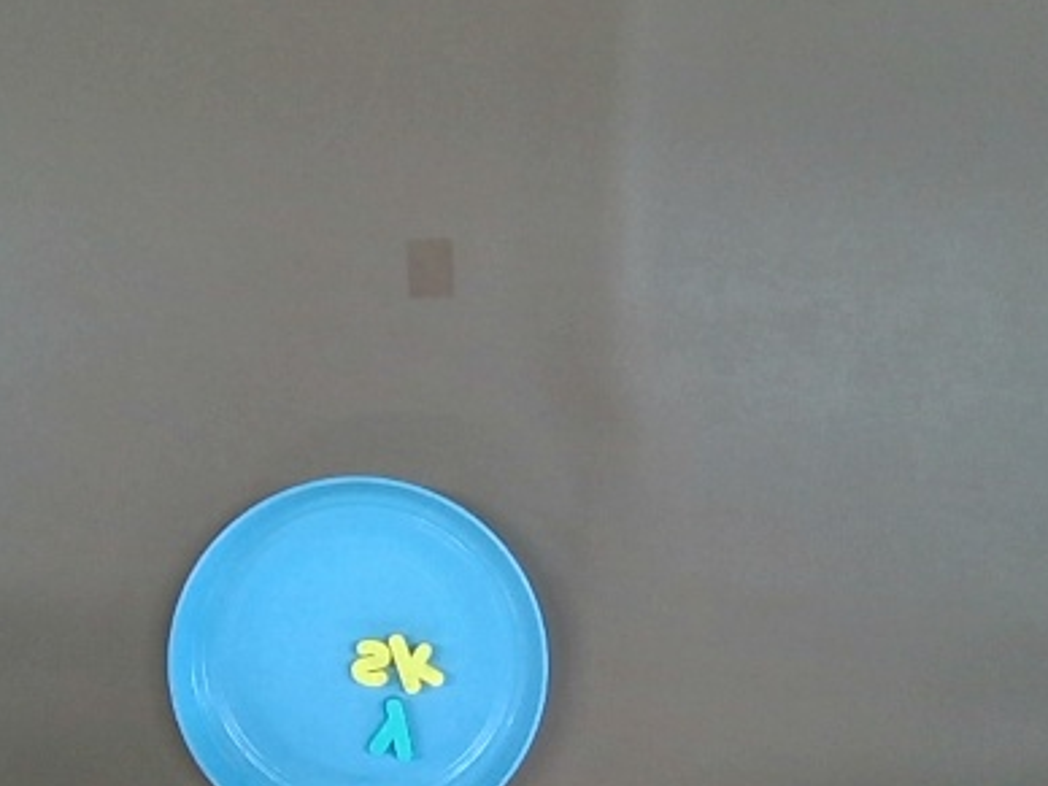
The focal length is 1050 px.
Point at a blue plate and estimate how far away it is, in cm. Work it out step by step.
Pixel: (374, 760)
Edge pixels: (168, 664), (546, 664)
Apparent size = 546 − 168 = 378 px
Actual size ≈ 19.8 cm
Distance = focal length × actual size / apparent size = 1050 × 19.8 / 378 = 55.0 cm
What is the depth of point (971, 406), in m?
0.547
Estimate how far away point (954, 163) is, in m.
0.536
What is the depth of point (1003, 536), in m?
0.552
